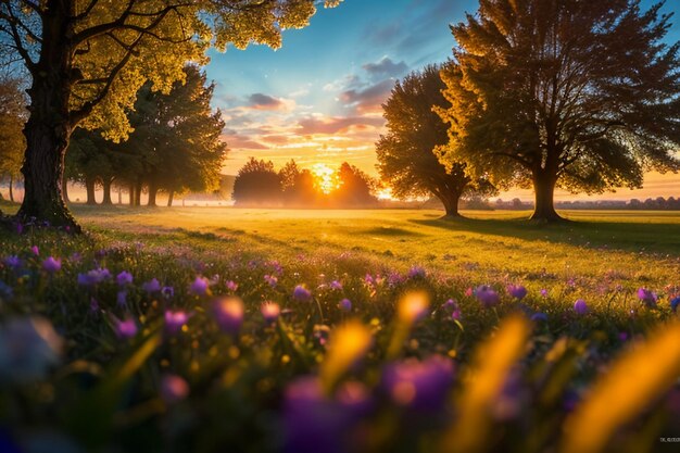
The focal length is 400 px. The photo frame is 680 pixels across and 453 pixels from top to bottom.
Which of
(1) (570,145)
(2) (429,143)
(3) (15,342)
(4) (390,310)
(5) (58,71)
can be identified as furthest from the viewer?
(2) (429,143)

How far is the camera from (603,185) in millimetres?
34438

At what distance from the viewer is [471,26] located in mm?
31125

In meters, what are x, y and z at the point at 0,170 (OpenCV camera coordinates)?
(-42.20, -7.02, 49.72)

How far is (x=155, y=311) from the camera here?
2.83 m

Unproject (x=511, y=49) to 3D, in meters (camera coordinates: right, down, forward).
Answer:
(12.53, -12.97, 29.30)

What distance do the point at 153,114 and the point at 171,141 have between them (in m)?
3.76

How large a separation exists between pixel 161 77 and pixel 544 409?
18.7m

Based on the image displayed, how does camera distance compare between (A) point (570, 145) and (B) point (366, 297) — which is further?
(A) point (570, 145)

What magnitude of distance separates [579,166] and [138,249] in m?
37.4

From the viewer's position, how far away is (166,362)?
5.77ft

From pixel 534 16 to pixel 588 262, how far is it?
23.3 m

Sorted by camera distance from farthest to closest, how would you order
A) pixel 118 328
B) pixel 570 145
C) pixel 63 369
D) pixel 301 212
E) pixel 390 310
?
pixel 301 212, pixel 570 145, pixel 390 310, pixel 118 328, pixel 63 369

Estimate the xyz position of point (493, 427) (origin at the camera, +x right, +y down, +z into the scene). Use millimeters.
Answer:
(504, 659, 1312)

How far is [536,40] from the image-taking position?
29.4 m

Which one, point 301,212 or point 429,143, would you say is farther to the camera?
point 301,212

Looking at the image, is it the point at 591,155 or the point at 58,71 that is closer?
the point at 58,71

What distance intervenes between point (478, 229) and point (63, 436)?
30.4 meters

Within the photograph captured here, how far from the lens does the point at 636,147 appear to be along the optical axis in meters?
30.7

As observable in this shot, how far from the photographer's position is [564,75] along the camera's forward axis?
29.8 metres

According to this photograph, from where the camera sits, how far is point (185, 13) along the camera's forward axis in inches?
557

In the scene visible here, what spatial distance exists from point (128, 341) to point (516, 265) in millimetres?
12913

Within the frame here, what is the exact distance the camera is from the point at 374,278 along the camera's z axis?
5.79 meters
